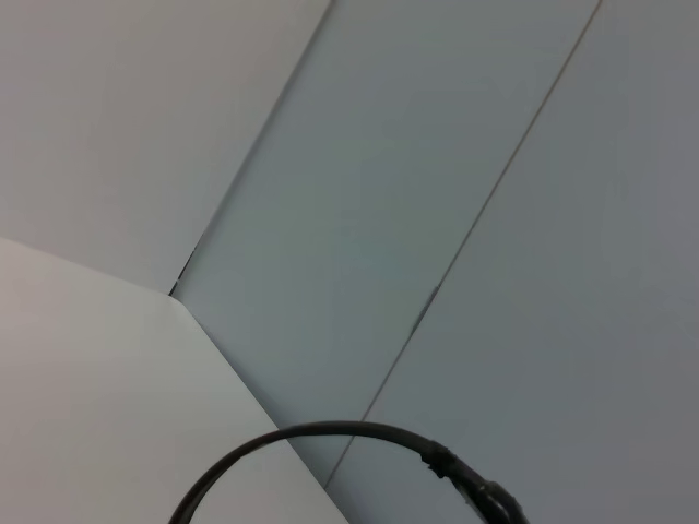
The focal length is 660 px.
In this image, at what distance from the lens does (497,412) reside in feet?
1.586

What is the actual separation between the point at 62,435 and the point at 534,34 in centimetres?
48.2

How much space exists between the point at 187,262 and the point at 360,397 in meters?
0.362

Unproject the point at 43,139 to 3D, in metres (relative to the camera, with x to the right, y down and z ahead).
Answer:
(-0.330, -0.131, 0.703)

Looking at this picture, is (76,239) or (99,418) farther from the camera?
(76,239)

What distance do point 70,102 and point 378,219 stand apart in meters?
0.351

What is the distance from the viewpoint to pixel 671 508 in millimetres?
379

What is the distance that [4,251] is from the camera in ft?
2.261

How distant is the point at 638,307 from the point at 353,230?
301 millimetres

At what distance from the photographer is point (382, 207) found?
2.104 ft

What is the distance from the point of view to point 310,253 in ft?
2.286

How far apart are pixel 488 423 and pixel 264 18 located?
53.0 cm

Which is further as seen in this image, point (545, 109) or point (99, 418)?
point (545, 109)

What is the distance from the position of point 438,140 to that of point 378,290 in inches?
5.94

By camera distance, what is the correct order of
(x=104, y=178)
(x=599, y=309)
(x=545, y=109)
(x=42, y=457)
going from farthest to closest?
1. (x=104, y=178)
2. (x=545, y=109)
3. (x=599, y=309)
4. (x=42, y=457)

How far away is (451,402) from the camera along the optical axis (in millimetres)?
517

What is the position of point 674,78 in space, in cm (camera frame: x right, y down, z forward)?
(22.2, -13.0, 46.6)

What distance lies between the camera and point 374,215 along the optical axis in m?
0.647

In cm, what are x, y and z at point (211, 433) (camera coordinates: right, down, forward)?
(-12.2, 14.3, 55.8)

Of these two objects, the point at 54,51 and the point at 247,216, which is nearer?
the point at 54,51

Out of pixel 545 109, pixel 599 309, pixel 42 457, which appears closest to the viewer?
pixel 42 457

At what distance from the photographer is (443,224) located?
0.581 m

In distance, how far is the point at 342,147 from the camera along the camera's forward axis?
71.0cm
